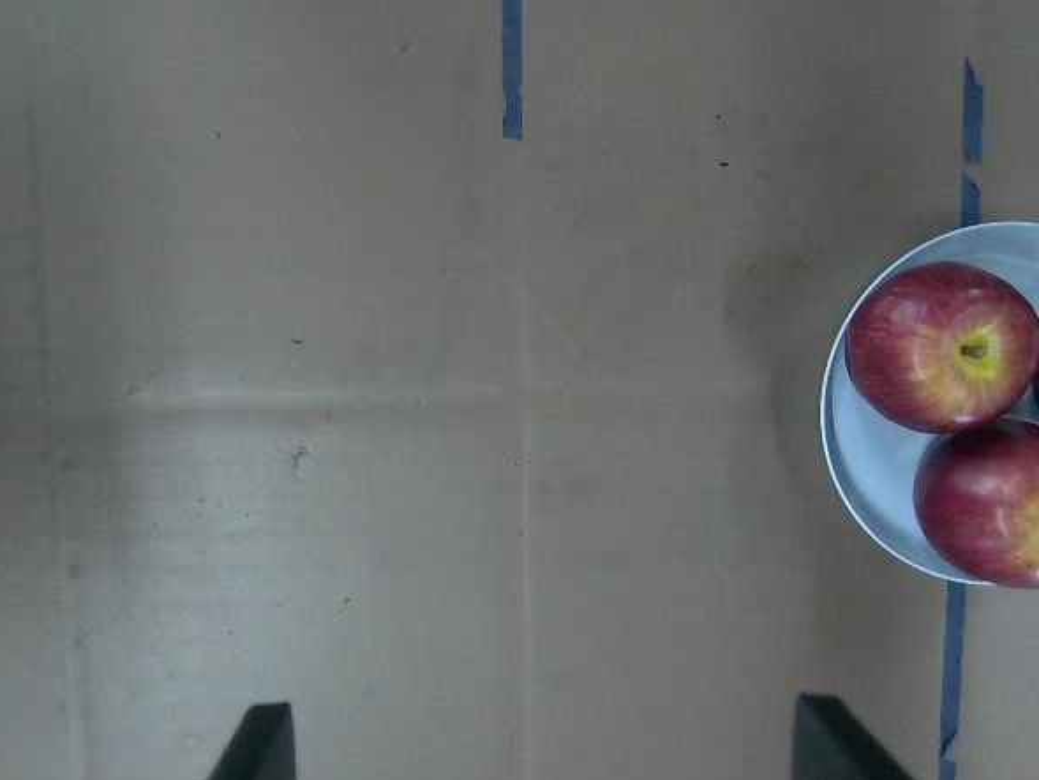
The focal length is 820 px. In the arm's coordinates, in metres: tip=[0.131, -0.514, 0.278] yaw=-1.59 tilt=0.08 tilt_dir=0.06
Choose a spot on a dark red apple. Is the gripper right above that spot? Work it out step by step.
Dark red apple: pixel (942, 343)
Spot straight below the gripper: (508, 519)
Error right in the picture: about 0.190 m
Error up in the picture: about 0.086 m
Picture right, in the arm's axes = (cos(yaw), sin(yaw)) = (cos(-1.59), sin(-1.59)) = (-0.019, -1.000)
Picture up, in the arm's axes = (-sin(yaw), cos(yaw)) = (1.000, -0.019)
Move = error right * picture right + error up * picture up = 0.190 * (-0.019, -1.000) + 0.086 * (1.000, -0.019) = (0.082, -0.192) m
Target = tip + move = (0.131, -0.514) + (0.082, -0.192) = (0.213, -0.706) m
Length of the move = sqrt(0.082^2 + (-0.192)^2) = 0.209 m
Lined up (within 0.02 m)? 0.209 >= 0.02, so no
